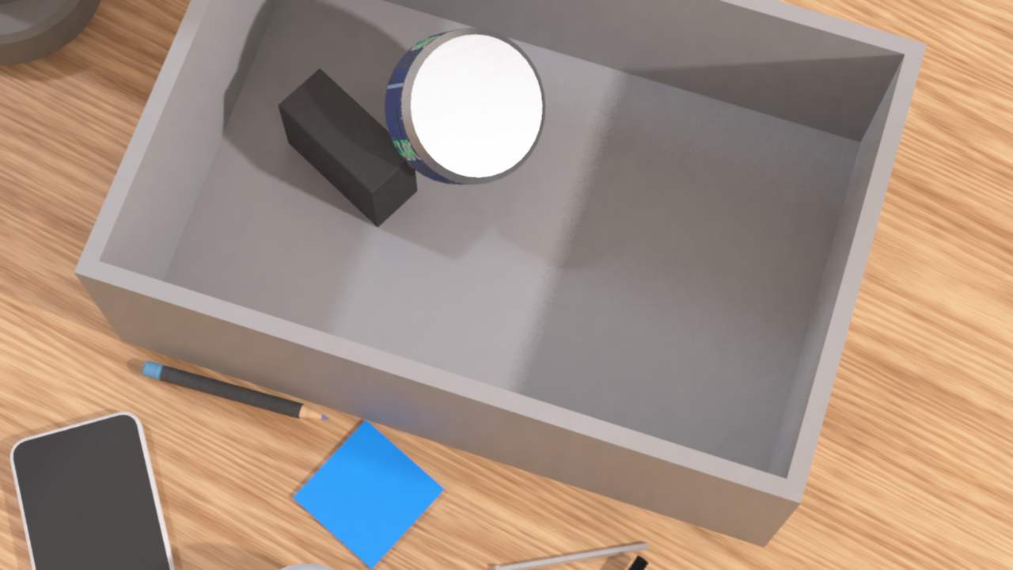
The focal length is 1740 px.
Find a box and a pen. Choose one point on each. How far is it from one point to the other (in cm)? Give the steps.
Box: at (347, 147), depth ≈ 97.0 cm
Pen: at (229, 391), depth ≈ 97.5 cm
Gap in the image plane ≈ 15.2 cm
Depth gap = 97.5 - 97.0 = 0.5 cm
Distance = sqrt(gap in the image plane^2 + depth gap^2) = sqrt(15.2^2 + 0.5^2) = 15.2 cm
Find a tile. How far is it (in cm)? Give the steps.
Position in the image: (369, 494)
Edges: (332, 533), (404, 454)
Apparent span = sqrt((404 - 332)^2 + (533 - 454)^2) = 107 px
True span ≈ 5.9 cm
Depth = focal length * true span / apparent span = 1740 * 5.9 / 107 = 95.9 cm
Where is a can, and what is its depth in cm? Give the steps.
Position in the image: (465, 107)
Edges: (385, 106), (544, 106)
Apparent span = 544 - 385 = 159 px
True span ≈ 8.8 cm
Depth = focal length * true span / apparent span = 1740 * 8.8 / 159 = 96.3 cm
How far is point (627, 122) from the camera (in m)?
1.036
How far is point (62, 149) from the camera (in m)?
1.031
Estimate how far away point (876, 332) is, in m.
0.998
